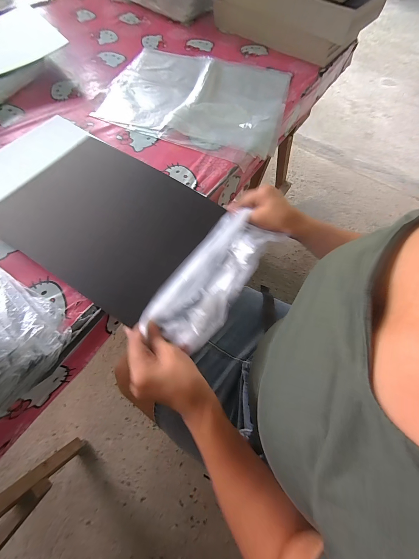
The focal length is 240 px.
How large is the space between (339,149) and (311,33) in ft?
4.95

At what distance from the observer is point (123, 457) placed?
95.2 centimetres

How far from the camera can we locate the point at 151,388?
0.25 m

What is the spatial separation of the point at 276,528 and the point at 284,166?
1.39m

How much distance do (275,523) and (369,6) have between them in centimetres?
101.2

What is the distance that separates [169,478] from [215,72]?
1379 millimetres

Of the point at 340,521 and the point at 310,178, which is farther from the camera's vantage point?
the point at 310,178

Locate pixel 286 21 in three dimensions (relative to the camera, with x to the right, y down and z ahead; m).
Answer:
(0.200, -0.670, 0.620)

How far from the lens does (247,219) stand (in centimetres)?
39.1

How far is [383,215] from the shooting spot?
1.57 metres

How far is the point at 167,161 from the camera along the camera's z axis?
483 mm

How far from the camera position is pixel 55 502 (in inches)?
34.21

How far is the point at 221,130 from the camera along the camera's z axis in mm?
524

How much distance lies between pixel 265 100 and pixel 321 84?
0.770 ft

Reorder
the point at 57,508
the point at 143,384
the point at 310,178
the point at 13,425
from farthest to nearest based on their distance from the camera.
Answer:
the point at 310,178 > the point at 57,508 > the point at 13,425 > the point at 143,384

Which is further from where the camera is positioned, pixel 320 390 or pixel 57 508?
pixel 57 508

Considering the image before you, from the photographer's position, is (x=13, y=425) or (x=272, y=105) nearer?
(x=13, y=425)

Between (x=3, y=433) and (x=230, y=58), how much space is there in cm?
94.3

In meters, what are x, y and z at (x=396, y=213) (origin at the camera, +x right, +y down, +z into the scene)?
(1.234, -0.436, 1.578)

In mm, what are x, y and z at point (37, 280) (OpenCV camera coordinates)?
(-260, 2, 361)

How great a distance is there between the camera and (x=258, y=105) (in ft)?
1.82

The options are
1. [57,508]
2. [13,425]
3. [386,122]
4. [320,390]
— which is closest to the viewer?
[320,390]

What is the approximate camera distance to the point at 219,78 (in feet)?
1.97
